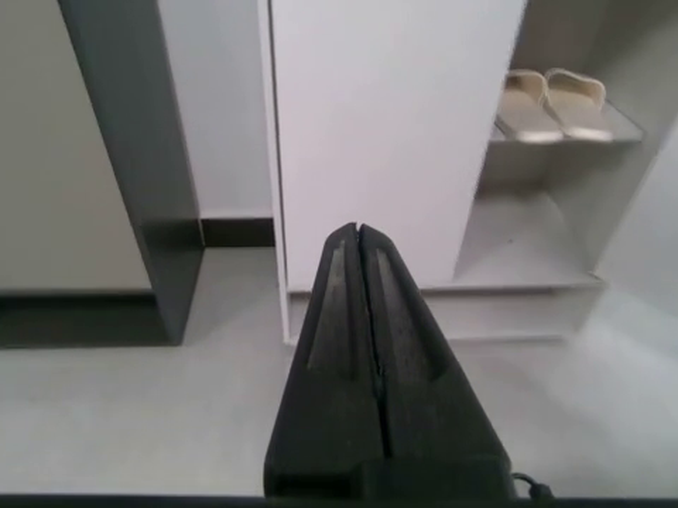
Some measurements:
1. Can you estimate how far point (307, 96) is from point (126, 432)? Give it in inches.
About 21.3in.
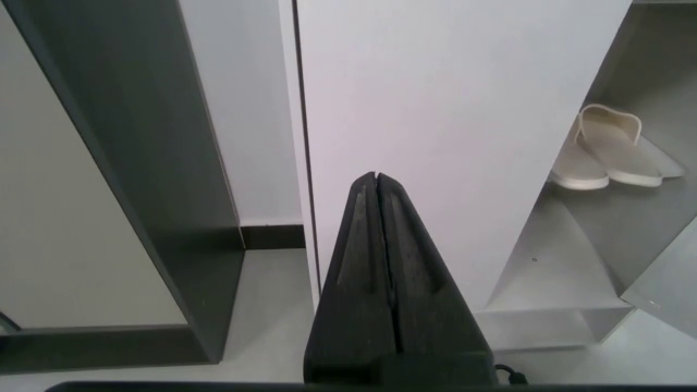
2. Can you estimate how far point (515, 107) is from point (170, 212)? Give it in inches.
About 16.6in.
